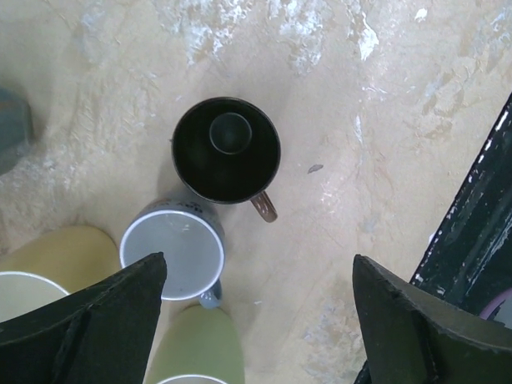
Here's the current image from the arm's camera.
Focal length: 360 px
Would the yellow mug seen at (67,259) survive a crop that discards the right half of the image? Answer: Yes
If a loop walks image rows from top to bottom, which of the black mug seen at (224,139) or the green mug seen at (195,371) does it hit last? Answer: The green mug
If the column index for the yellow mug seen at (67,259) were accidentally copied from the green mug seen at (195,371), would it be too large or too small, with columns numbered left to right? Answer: Too large
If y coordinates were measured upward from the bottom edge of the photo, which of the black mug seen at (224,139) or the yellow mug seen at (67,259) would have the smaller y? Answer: The yellow mug
